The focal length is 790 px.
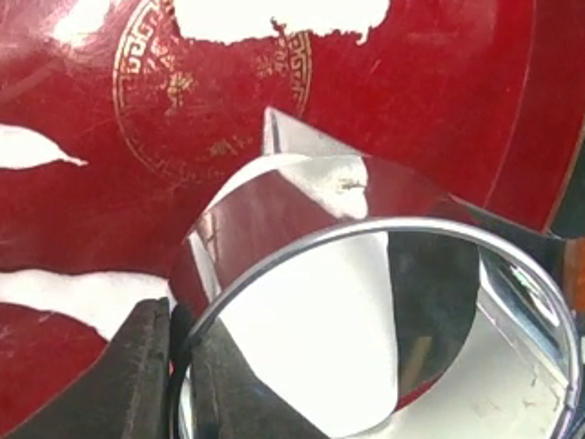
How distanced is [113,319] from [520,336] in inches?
5.37

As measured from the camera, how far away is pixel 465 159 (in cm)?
32.0

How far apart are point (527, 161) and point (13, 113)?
0.205 meters

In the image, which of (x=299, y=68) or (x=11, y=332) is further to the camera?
(x=299, y=68)

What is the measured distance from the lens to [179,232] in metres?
0.252

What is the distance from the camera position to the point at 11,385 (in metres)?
0.234

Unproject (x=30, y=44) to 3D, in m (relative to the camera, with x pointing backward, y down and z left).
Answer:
(-0.207, -0.047, 0.071)

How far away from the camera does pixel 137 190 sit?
239 millimetres

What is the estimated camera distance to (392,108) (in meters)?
0.289

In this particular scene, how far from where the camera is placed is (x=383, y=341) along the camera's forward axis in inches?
5.96

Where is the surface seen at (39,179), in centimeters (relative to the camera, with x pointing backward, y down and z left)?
(-21.9, -1.2, 7.3)

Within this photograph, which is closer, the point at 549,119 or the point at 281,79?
the point at 281,79

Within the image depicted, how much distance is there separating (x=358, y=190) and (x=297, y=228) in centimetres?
1.8

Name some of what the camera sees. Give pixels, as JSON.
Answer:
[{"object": "metal ring cutter", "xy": [525, 312]}]

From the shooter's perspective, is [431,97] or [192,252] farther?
[431,97]

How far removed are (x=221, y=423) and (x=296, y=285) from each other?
56mm

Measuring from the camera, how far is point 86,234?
233mm

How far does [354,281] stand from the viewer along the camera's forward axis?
14.7 centimetres
